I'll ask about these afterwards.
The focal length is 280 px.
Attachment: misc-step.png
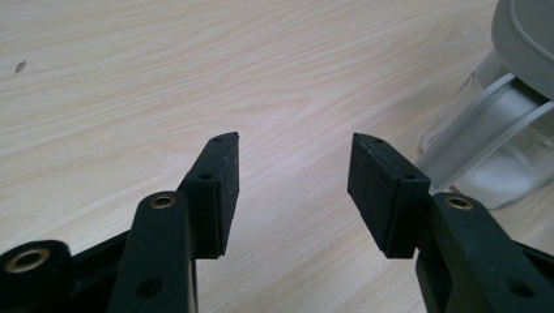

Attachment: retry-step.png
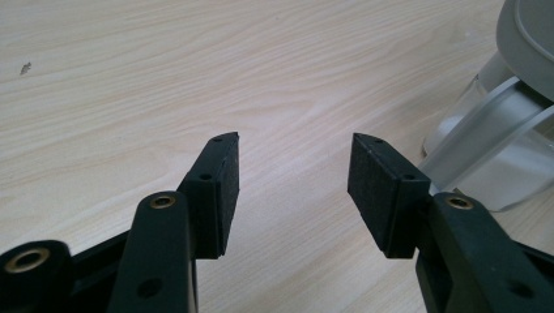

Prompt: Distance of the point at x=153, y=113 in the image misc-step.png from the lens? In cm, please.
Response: Approx. 21.2 centimeters.

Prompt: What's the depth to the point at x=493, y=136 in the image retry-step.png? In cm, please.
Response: Approx. 13.3 centimeters.

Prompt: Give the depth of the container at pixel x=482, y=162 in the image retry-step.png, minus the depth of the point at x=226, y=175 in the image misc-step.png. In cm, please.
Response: 5.1 centimeters.

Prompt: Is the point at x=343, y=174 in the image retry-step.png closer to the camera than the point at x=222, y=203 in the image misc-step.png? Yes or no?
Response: No.

